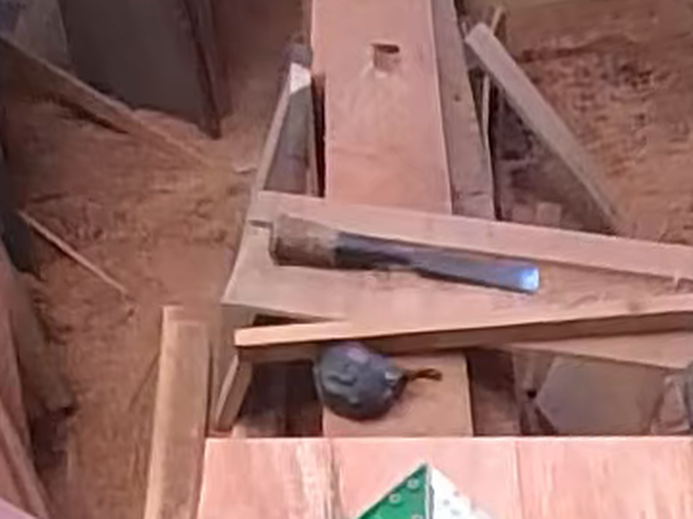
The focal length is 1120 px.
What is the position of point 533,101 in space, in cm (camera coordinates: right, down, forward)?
(29.6, -24.5, 175.3)

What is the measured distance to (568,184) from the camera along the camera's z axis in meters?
1.84

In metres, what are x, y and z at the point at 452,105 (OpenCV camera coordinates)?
(0.138, -0.193, 1.433)

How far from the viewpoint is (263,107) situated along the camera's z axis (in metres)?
2.42

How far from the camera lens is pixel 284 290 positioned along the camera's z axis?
3.504ft

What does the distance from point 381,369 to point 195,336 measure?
3.412 ft

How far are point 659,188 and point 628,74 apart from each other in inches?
12.26

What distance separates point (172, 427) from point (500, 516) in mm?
1250

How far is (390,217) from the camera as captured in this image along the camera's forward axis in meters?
1.15

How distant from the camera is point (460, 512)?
61.8cm

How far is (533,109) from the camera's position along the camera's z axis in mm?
1748

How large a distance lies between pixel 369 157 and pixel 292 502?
64.9 cm

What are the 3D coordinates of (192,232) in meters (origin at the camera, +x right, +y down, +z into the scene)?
(-0.276, -0.045, 2.114)

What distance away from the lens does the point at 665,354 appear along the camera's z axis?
1.00 metres

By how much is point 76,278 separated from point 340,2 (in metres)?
0.81

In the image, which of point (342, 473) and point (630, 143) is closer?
point (342, 473)

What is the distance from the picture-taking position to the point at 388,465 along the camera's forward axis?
2.130ft

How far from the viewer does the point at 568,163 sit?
5.931 feet

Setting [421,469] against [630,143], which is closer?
[421,469]

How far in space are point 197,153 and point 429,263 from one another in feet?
3.70
